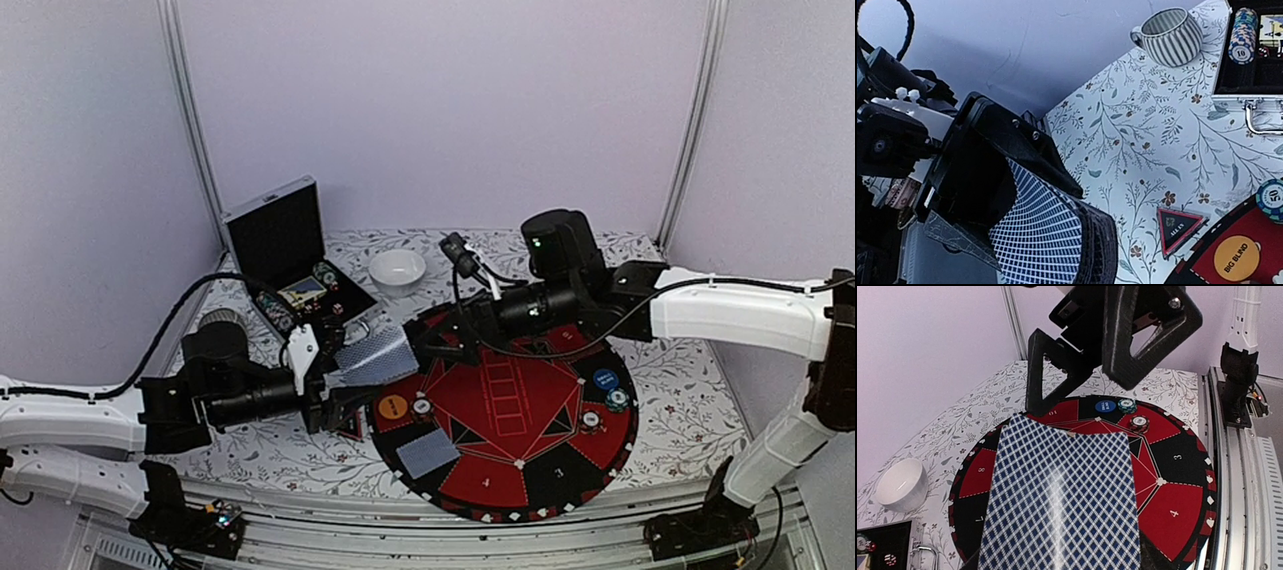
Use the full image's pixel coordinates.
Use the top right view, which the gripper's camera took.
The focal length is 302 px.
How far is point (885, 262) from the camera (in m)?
2.601
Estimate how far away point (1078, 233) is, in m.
0.112
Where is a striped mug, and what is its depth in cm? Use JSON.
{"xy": [1168, 36], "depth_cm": 42.5}
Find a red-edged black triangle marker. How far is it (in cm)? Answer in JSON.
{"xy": [1178, 228], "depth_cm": 33.1}
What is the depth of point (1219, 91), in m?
0.370
